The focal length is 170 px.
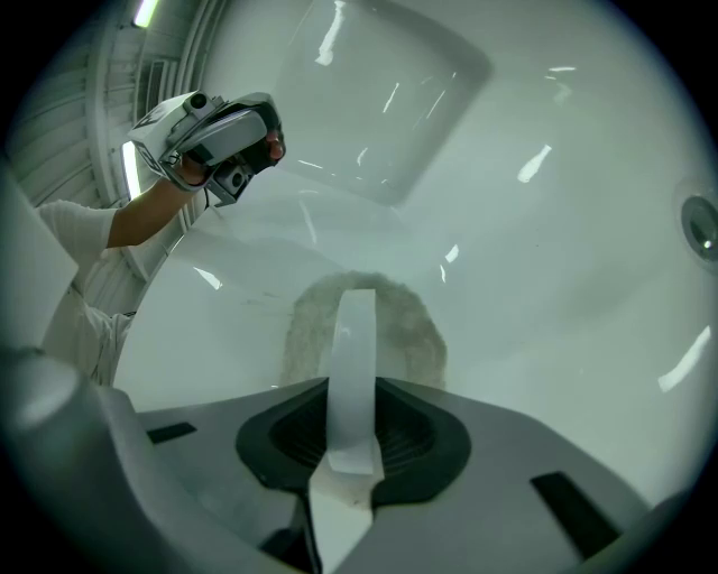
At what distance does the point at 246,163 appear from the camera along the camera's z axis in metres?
0.162

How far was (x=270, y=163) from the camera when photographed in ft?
0.561

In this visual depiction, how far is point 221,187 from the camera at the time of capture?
0.155 meters

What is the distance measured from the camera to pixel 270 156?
0.527 ft

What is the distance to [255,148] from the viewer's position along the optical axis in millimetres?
147

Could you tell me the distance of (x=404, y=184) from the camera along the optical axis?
0.352 meters
